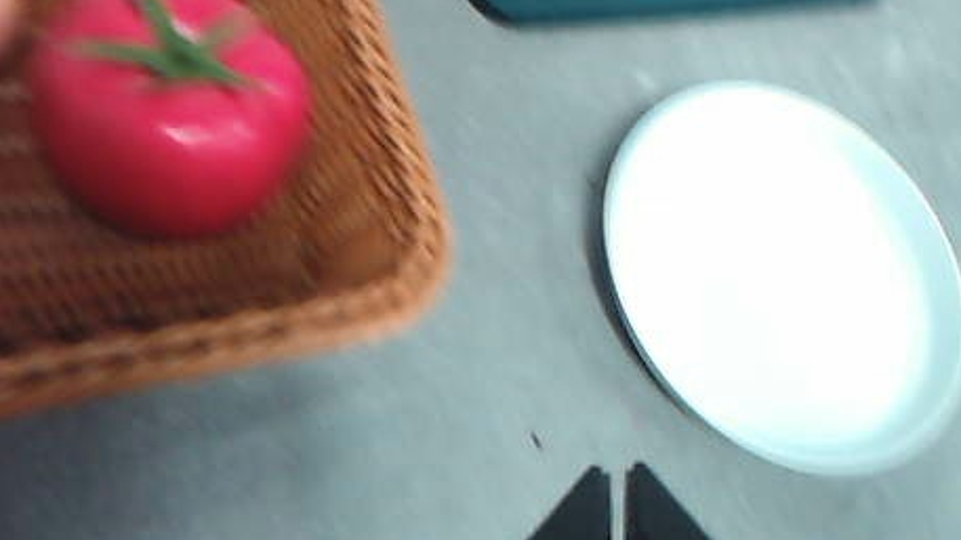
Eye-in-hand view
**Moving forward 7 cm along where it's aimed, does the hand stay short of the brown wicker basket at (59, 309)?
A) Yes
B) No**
A)

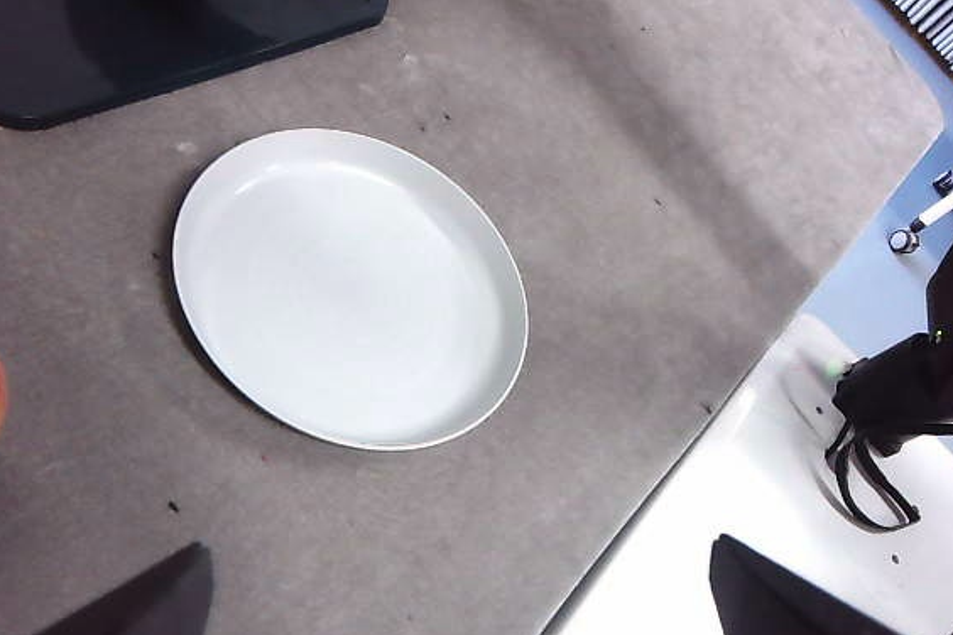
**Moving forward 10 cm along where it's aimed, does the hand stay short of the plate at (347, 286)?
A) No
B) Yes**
B)

